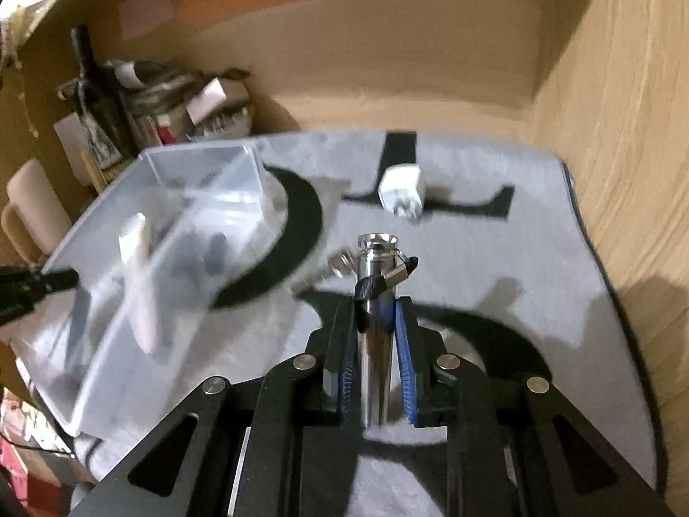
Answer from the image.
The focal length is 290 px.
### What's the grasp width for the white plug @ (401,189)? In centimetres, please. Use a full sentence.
A gripper closing on the white plug @ (401,189) needs an opening of about 4.2 cm.

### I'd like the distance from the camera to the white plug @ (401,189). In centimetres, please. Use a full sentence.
The depth of the white plug @ (401,189) is 24.9 cm.

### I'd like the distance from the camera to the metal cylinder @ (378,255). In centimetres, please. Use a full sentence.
The camera is separated from the metal cylinder @ (378,255) by 12.2 cm.

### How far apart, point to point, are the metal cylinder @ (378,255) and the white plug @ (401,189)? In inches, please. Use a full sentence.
The distance separating the metal cylinder @ (378,255) and the white plug @ (401,189) is roughly 5.4 in.

